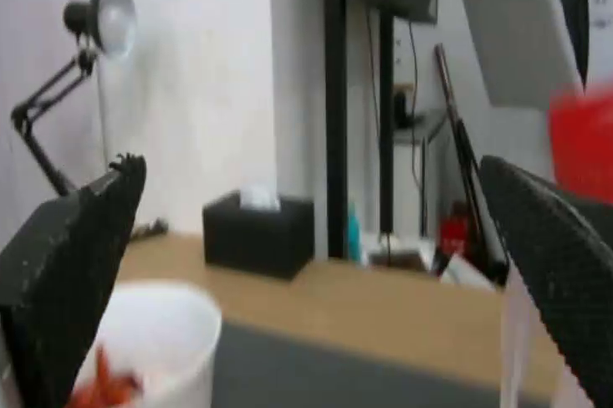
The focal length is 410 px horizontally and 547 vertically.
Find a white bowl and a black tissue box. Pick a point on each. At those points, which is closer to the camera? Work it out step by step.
White bowl: pixel (160, 327), depth ≈ 54.1 cm
Black tissue box: pixel (263, 242), depth ≈ 79.0 cm
Depths: 54.1 < 79.0
Answer: white bowl
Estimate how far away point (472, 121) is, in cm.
273.2
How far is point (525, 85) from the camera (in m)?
1.658
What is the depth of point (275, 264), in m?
0.786
